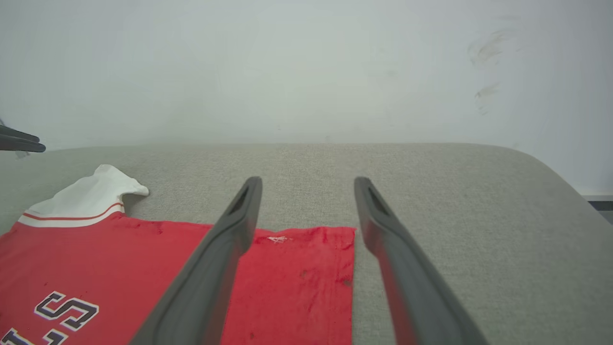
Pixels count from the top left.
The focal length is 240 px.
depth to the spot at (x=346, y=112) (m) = 0.57
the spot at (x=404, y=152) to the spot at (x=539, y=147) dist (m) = 0.44
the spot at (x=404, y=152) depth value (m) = 0.37
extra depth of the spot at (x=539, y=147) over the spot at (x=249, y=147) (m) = 0.10
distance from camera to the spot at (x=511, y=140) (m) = 0.54
